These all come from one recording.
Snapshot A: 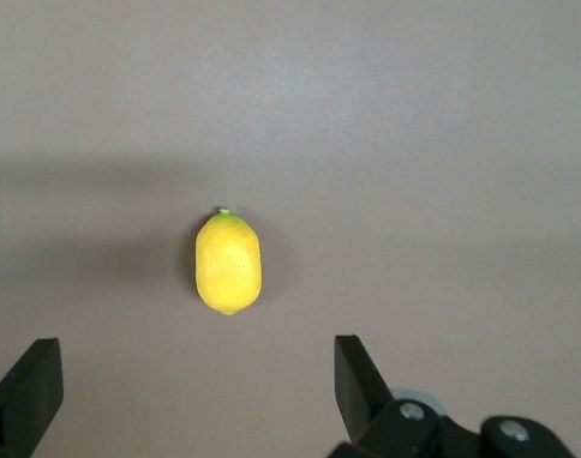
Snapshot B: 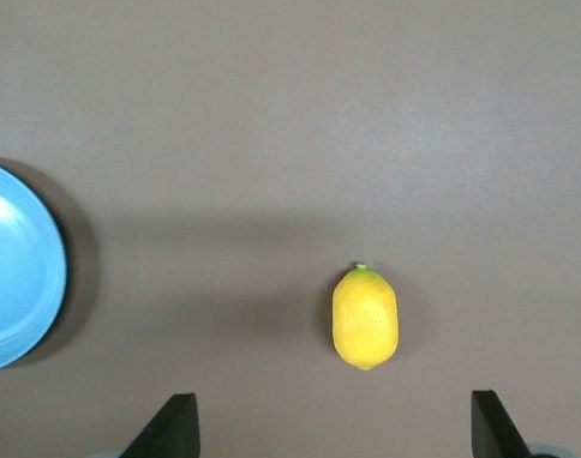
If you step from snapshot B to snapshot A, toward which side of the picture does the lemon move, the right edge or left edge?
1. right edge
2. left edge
2
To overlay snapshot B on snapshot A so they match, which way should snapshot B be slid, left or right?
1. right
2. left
2
